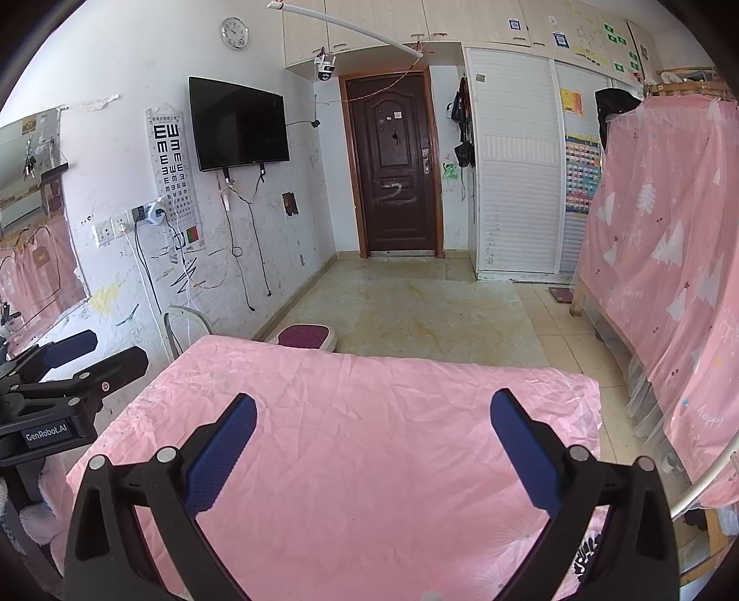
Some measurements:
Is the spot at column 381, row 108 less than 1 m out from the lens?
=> No
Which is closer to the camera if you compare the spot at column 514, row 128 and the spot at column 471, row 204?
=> Out of the spot at column 514, row 128 and the spot at column 471, row 204, closest to the camera is the spot at column 514, row 128.
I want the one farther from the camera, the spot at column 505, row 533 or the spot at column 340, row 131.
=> From the camera's viewpoint, the farther of the spot at column 505, row 533 and the spot at column 340, row 131 is the spot at column 340, row 131.
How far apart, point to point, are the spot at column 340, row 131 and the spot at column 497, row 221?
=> The spot at column 340, row 131 and the spot at column 497, row 221 are 1.75 m apart.
